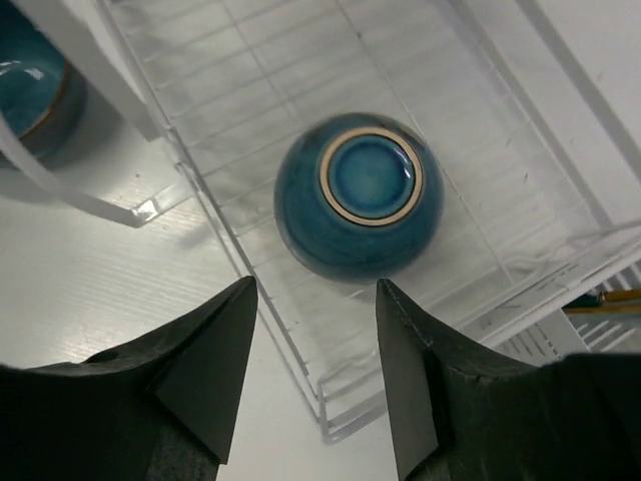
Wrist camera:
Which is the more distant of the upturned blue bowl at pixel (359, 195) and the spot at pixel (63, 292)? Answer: The spot at pixel (63, 292).
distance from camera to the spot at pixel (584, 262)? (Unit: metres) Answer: The camera is 0.336 m from the spot at pixel (584, 262).
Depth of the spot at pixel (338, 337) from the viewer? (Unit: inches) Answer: The camera is 12.7 in from the spot at pixel (338, 337).
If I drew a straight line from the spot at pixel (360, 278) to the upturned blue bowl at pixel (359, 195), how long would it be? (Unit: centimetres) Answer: Approximately 5.1 cm.
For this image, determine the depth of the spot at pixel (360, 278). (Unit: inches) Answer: Roughly 9.5 in from the viewpoint.
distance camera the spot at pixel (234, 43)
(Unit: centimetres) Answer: Looks like 35.5 cm.
